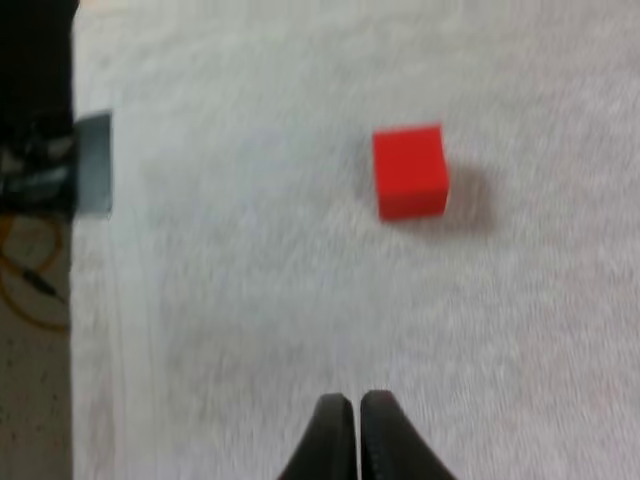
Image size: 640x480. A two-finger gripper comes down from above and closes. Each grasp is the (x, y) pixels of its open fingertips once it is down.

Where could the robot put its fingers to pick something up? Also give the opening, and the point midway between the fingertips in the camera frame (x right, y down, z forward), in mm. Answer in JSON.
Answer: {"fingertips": [[358, 189], [461, 175]], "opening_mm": 61, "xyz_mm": [46, -41, 363]}

